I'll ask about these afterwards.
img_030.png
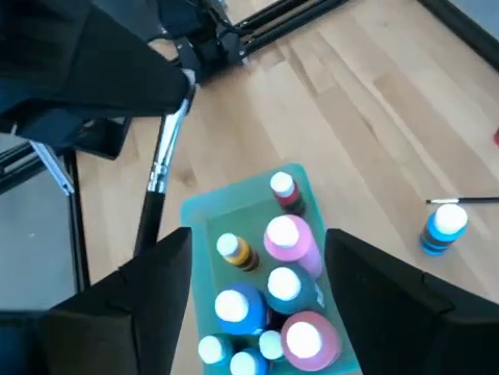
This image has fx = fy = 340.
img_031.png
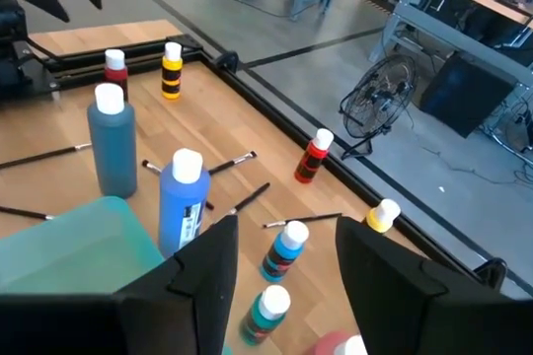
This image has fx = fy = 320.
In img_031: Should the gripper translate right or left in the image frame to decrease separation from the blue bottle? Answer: left
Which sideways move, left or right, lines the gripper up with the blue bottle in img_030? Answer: right
